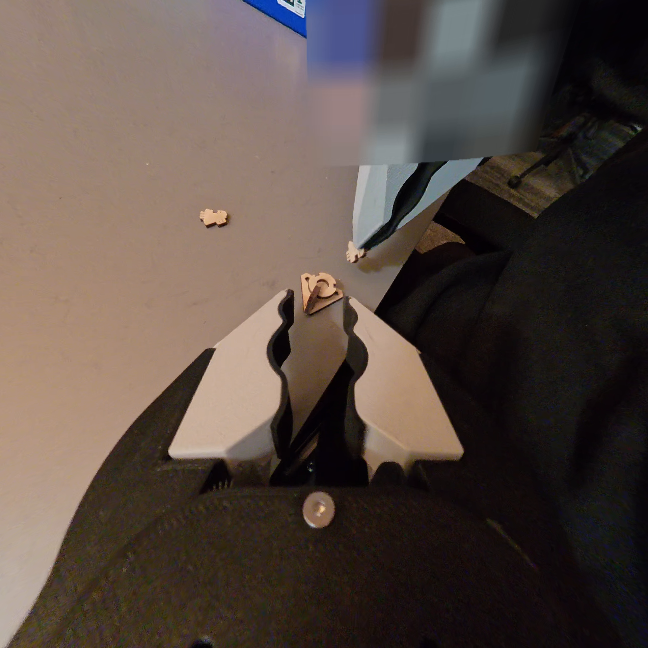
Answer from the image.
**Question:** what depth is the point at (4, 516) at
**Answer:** 9.9 cm.

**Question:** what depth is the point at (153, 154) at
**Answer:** 19.7 cm.

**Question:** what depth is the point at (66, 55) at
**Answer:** 22.5 cm.

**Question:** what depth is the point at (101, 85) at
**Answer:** 21.8 cm.

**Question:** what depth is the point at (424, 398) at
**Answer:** 7.7 cm.

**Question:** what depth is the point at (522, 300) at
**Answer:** 14.7 cm.

